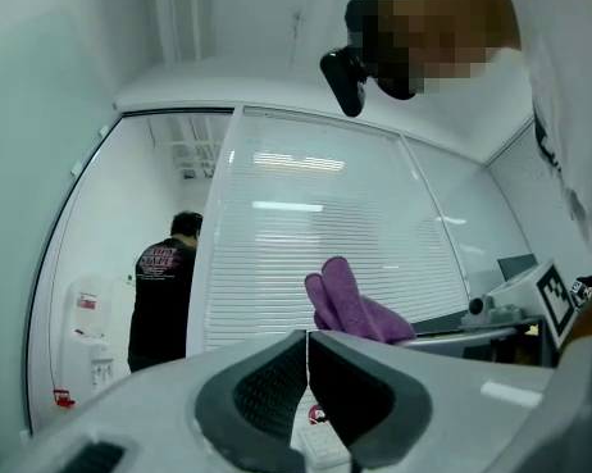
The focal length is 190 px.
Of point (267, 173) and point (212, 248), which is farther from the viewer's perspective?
point (267, 173)

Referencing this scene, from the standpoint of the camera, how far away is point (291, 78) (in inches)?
57.83

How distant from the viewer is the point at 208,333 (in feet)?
1.972

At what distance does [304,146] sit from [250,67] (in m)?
1.252

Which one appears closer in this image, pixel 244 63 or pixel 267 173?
pixel 267 173

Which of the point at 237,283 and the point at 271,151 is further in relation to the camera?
the point at 271,151

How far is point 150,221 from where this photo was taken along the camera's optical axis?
2100 mm

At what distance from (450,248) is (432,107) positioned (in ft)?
7.304

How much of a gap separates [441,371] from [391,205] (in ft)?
3.588

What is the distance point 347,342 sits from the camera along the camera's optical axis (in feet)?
0.294

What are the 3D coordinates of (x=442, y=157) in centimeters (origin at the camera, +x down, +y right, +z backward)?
(-73.4, 133.0, -141.8)

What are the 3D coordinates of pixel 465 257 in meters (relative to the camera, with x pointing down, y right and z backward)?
(0.122, 1.011, -0.913)

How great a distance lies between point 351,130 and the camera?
4.195ft

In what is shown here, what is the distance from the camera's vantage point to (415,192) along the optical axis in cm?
109.5

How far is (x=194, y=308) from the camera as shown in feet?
1.971

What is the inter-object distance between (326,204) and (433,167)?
3.585ft

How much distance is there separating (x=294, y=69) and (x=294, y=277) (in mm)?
2019

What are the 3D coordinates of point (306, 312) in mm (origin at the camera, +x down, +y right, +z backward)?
(283, 39, -689)

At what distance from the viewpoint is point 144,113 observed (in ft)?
3.524

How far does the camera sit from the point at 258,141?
104.3 centimetres

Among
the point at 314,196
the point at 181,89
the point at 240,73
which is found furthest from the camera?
the point at 240,73

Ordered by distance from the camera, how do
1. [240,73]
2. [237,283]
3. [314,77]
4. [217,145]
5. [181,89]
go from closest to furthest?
[237,283], [181,89], [240,73], [314,77], [217,145]

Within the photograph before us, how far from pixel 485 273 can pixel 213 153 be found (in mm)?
3239
